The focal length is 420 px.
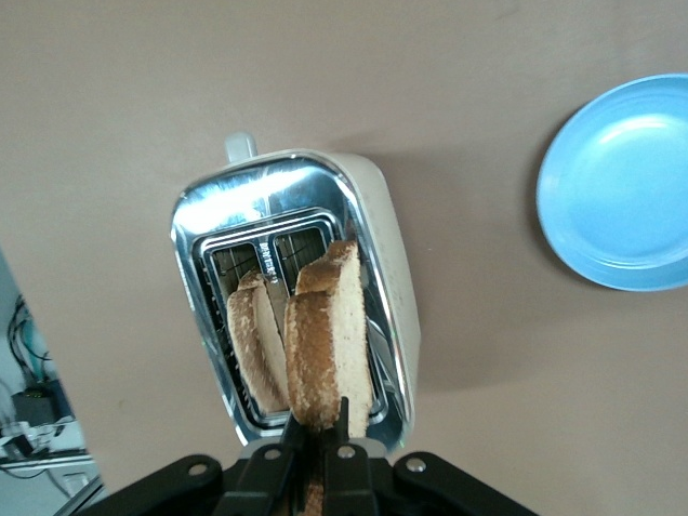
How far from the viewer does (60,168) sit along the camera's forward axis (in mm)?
529

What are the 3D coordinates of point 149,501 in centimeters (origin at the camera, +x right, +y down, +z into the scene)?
(-4.5, 5.7, 9.7)

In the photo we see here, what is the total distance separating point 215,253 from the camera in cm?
31.6

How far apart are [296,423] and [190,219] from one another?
21.2 cm

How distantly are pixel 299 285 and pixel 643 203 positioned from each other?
394 millimetres

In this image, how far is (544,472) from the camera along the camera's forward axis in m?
0.493

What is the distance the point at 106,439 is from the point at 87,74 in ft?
1.659

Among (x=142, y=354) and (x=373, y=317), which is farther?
(x=142, y=354)

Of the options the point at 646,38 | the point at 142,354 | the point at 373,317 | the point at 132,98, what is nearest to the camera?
the point at 373,317

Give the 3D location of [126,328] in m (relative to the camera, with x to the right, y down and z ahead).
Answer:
(-0.295, 0.095, 0.565)

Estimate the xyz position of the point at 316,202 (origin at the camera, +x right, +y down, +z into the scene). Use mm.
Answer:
(-19, -38, 288)

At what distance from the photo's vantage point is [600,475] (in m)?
0.480

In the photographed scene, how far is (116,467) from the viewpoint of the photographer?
62.8 cm

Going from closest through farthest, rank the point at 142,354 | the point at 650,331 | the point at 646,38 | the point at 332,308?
1. the point at 332,308
2. the point at 646,38
3. the point at 650,331
4. the point at 142,354

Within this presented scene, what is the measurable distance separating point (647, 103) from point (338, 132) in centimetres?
29.4

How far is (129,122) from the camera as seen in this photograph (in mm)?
498

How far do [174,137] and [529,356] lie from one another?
0.478 m

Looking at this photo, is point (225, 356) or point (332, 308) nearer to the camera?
point (332, 308)

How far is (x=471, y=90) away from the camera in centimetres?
41.7

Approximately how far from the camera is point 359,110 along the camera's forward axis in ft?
1.456

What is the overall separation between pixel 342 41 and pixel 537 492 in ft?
1.857

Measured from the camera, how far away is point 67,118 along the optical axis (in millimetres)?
511

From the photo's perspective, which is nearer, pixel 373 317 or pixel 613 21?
pixel 373 317
